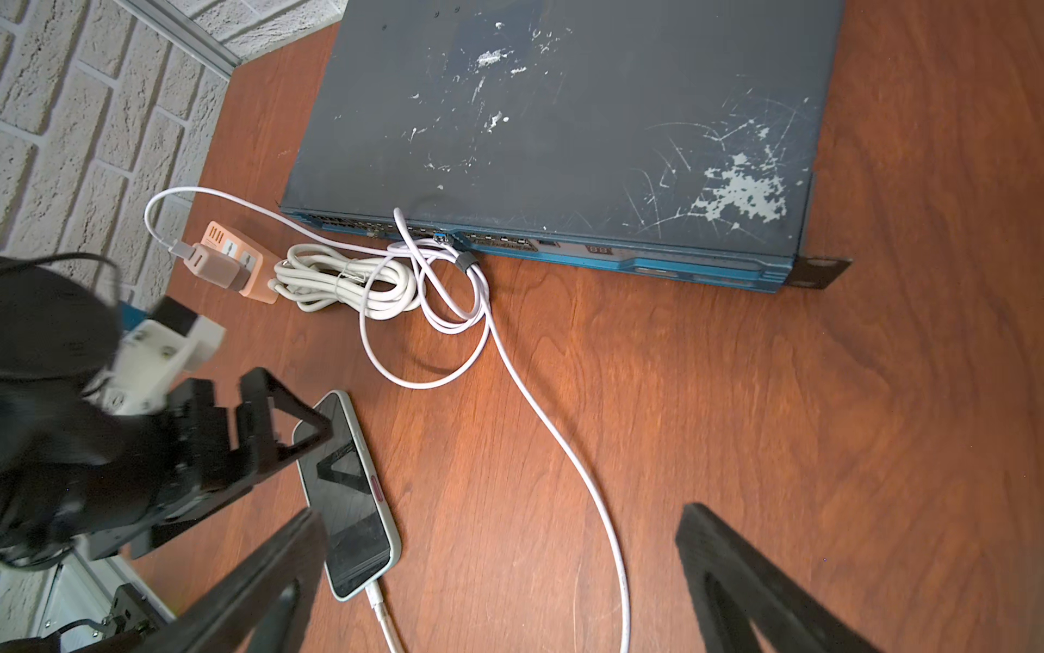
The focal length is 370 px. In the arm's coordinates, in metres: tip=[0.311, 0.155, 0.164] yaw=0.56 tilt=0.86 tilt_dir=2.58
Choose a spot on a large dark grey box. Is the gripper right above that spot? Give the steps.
Large dark grey box: pixel (564, 112)
Spot straight below the gripper: (620, 478)
Offset right in the picture ≈ -0.009 m
Offset up in the picture ≈ 0.221 m
Picture right, in the arm's axes = (cos(yaw), sin(yaw)) = (cos(0.56), sin(0.56)) = (0.847, 0.531)
Picture up, in the arm's axes = (-sin(yaw), cos(yaw)) = (-0.531, 0.847)
Move = offset right × picture right + offset up × picture up = -0.009 × (0.847, 0.531) + 0.221 × (-0.531, 0.847) = (-0.125, 0.182) m
Goal = tip + move = (0.311, 0.155) + (-0.125, 0.182) = (0.186, 0.337) m
Length of the move = √((-0.125)² + 0.182²) = 0.221 m
Lined up (within 0.02 m)? 0.221 ≥ 0.02, so no
